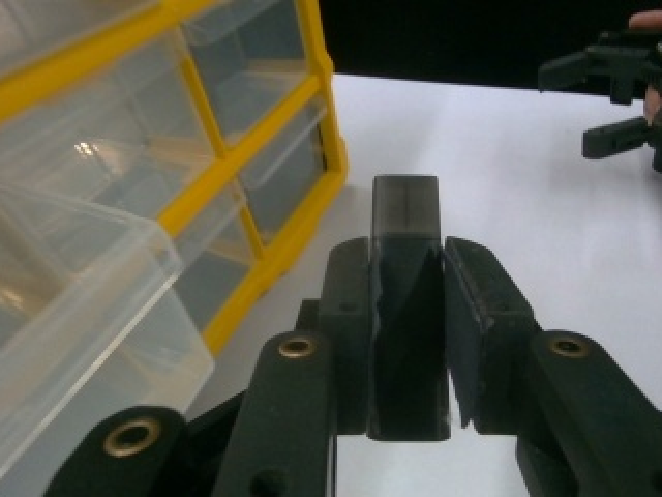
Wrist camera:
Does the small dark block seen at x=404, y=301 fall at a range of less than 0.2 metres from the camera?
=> Yes
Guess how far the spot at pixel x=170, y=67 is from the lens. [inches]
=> Roughly 9.0 inches
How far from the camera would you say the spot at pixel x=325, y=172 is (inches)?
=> Roughly 16.9 inches
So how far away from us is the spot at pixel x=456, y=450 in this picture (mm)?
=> Roughly 263 millimetres
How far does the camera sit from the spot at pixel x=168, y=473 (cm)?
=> Roughly 5.6 centimetres
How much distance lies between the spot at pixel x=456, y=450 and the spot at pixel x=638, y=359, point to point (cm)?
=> Roughly 13.9 centimetres
